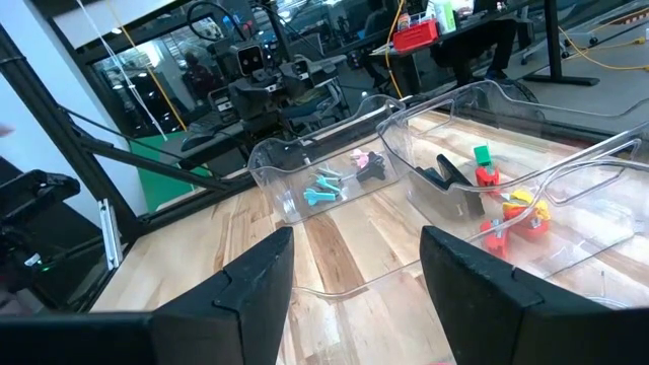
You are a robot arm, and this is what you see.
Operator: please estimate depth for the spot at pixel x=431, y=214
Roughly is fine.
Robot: 40cm, roughly.
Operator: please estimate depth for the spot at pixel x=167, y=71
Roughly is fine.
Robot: 343cm, roughly.
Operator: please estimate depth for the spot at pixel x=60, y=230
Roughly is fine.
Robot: 265cm, roughly.
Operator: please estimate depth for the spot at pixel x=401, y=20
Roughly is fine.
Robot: 249cm, roughly.
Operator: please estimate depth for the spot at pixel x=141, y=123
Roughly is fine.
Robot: 351cm, roughly.
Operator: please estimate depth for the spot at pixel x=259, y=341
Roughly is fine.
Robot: 7cm, roughly.
